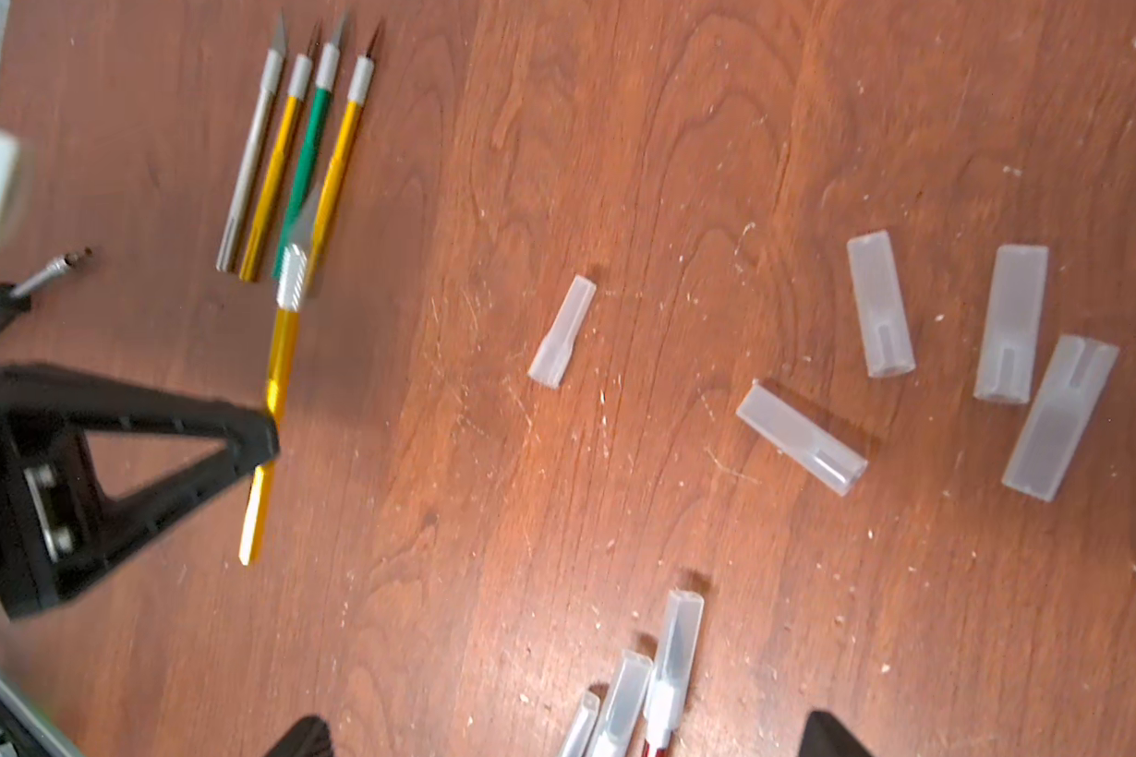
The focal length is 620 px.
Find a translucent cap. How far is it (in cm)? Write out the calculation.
Position in the image: (668, 688)
Edge pixels: (655, 746), (689, 592)
Size in pixels = √((689 - 655)² + (746 - 592)²) = 158 px
True size ≈ 5.0 cm
Distance from the camera = focal length × true size / size in pixels = 620 × 5.0 / 158 = 19.6 cm
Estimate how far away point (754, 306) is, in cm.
21.0
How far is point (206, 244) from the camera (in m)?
0.359
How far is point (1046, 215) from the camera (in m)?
0.174
